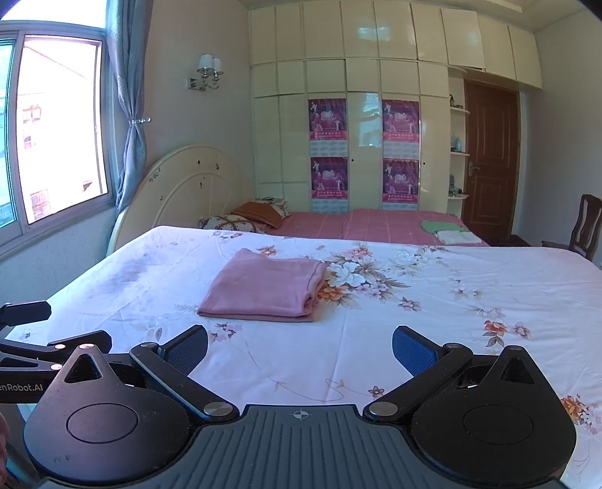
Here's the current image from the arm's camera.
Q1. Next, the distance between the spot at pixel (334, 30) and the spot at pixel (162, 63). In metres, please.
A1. The estimated distance from the spot at pixel (162, 63) to the spot at pixel (334, 30) is 1.837 metres.

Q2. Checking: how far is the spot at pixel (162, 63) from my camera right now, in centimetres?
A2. Measured from the camera, the spot at pixel (162, 63) is 123.4 centimetres away.

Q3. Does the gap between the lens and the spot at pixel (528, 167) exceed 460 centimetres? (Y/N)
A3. N

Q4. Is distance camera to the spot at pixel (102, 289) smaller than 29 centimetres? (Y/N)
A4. N

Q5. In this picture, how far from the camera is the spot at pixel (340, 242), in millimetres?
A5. The spot at pixel (340, 242) appears at a camera distance of 922 millimetres.

